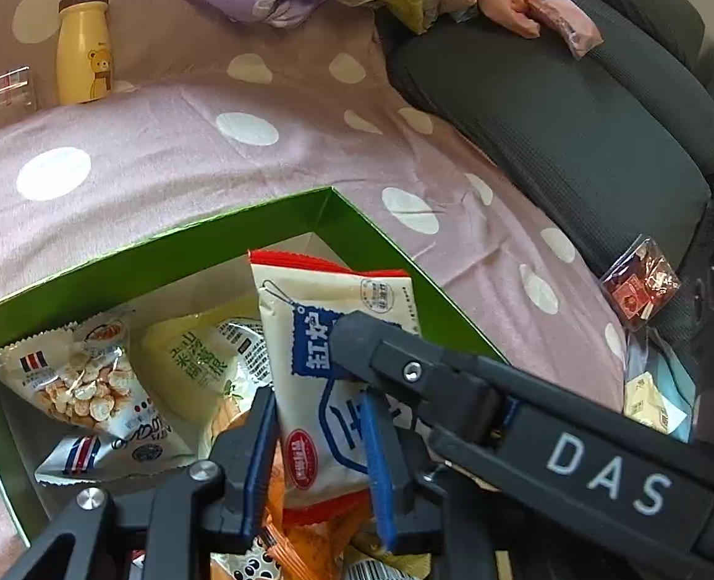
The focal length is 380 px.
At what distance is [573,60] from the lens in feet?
1.771

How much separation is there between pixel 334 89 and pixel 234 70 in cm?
16.7

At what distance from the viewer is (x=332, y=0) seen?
19.44 inches

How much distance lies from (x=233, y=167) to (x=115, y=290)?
19.7cm

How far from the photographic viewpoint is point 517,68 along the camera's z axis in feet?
1.873

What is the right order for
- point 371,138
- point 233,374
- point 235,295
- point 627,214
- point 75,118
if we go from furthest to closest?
point 627,214
point 371,138
point 75,118
point 235,295
point 233,374

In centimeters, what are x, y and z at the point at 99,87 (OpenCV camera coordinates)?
(-27.6, -22.9, 30.2)

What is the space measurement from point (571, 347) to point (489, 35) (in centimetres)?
59.2

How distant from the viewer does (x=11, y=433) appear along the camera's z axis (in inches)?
3.66

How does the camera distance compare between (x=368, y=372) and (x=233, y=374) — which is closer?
(x=368, y=372)

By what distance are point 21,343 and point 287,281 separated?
0.391ft

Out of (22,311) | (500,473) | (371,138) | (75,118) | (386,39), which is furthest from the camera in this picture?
(386,39)

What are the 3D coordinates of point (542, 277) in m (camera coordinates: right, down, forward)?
(0.237, -0.017, 0.444)

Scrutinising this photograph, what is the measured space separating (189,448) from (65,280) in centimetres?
9.2

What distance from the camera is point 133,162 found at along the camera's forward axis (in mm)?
265

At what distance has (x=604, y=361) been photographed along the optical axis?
0.397 m

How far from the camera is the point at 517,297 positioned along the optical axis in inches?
14.89

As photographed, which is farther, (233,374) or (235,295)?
(235,295)

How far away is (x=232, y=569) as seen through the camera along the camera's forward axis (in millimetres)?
113

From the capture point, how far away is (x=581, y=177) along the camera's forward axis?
549 millimetres

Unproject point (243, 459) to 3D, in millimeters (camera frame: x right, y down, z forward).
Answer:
(-26, 39, 78)

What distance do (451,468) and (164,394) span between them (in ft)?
0.458
